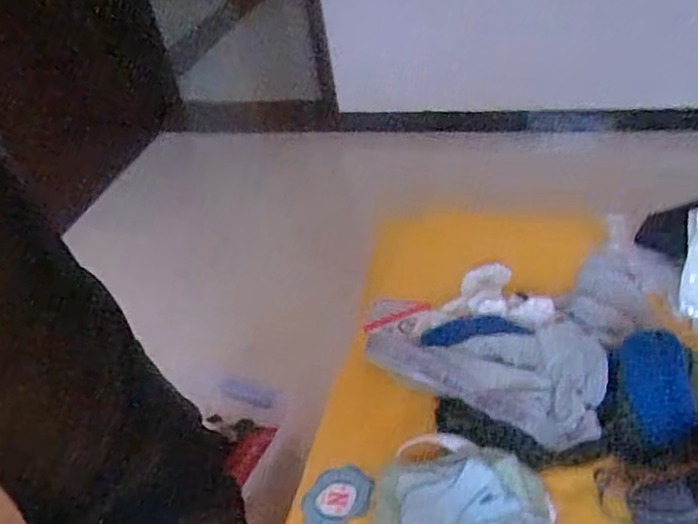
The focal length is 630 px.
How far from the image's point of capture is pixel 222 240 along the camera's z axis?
1.46 metres

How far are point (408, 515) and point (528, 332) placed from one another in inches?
10.43

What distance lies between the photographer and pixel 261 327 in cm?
144.1

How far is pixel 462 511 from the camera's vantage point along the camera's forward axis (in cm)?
62.4

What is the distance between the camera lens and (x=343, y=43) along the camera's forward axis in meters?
0.42

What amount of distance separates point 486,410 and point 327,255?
73.8cm

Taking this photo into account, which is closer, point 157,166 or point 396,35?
point 396,35

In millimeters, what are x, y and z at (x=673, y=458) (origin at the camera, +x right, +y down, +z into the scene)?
(329, 200, 626)

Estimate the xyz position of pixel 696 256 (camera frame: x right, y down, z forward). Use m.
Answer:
(0.458, -0.007, 0.811)

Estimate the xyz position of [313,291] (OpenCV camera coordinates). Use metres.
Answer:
(-0.078, 0.066, 1.418)

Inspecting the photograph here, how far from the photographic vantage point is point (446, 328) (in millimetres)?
830

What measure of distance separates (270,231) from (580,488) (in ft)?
3.10

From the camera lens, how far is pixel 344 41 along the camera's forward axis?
1.353 ft

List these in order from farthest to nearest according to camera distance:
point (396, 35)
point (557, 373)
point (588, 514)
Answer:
point (557, 373) → point (588, 514) → point (396, 35)

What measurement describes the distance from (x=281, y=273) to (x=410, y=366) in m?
0.69

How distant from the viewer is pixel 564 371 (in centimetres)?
71.1

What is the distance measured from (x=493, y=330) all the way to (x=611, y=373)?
155mm

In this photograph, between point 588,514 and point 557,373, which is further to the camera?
point 557,373

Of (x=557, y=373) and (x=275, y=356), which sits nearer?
(x=557, y=373)

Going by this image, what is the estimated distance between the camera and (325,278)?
1.41 metres

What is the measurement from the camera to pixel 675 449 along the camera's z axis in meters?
0.63

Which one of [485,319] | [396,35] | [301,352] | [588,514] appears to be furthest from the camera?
[301,352]

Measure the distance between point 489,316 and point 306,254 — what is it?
0.69 m
